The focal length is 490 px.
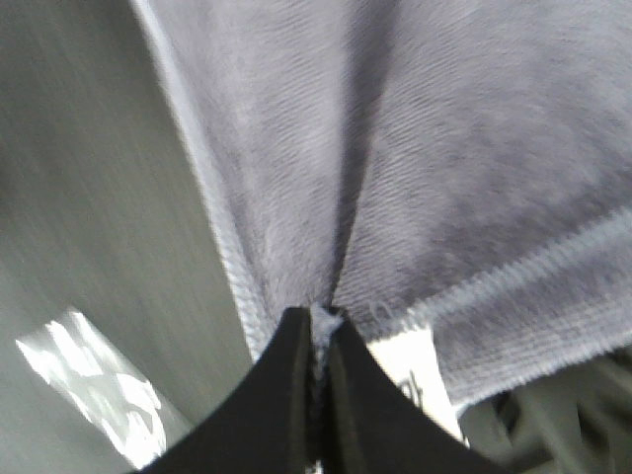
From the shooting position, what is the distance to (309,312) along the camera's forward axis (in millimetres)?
112

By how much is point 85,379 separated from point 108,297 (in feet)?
0.197

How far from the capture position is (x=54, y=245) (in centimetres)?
25.0

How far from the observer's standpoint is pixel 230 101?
0.224 meters

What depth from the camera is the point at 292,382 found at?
0.083m

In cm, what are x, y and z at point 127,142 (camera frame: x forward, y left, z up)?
(23.2, 8.8, 3.4)

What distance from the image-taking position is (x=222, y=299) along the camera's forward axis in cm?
27.2

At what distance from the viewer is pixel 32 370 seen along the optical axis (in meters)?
0.282

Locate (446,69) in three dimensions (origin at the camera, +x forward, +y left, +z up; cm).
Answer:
(22.1, -6.0, 6.6)

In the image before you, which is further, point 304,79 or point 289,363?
point 304,79

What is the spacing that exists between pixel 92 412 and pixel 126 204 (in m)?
0.141

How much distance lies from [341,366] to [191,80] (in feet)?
0.550

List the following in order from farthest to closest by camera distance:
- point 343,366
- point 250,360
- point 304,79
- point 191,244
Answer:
point 250,360 > point 191,244 > point 304,79 > point 343,366

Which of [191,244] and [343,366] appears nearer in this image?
[343,366]

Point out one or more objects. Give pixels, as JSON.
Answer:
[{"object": "towel", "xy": [454, 147]}]

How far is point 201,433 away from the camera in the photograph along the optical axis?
0.068m

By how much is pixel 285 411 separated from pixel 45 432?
29.6cm

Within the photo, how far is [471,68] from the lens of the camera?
0.724 feet
